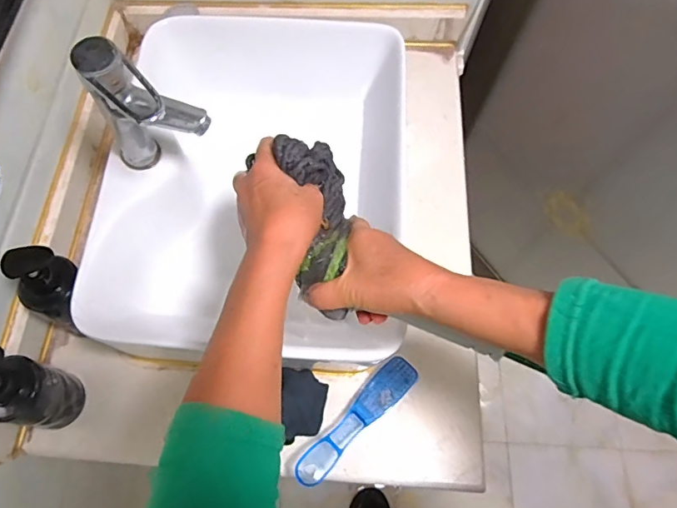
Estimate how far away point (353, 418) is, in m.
0.566
